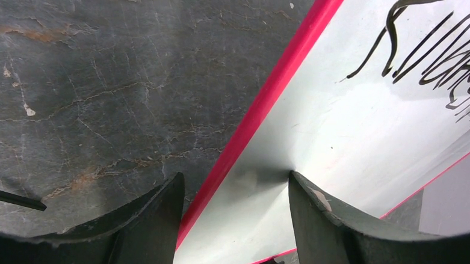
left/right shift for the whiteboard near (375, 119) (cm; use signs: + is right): 7.7
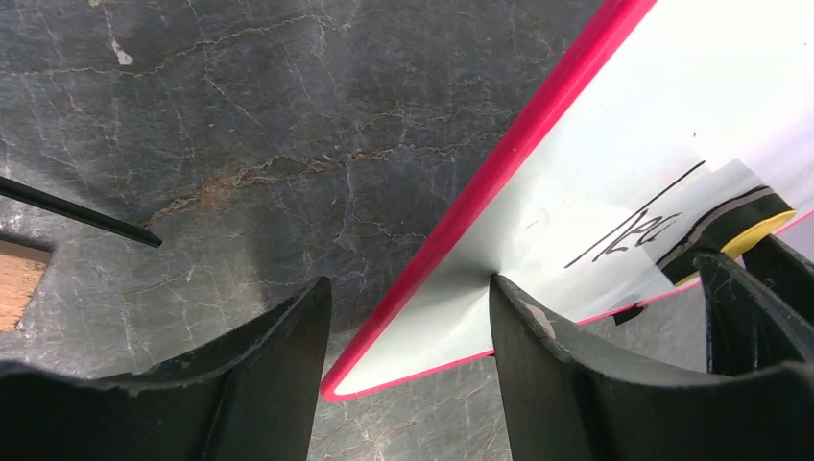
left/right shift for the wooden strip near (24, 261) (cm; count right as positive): -12.1
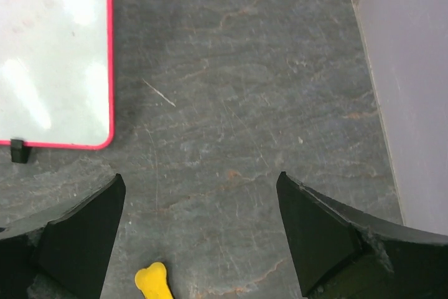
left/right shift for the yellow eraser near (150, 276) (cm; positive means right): -5.8
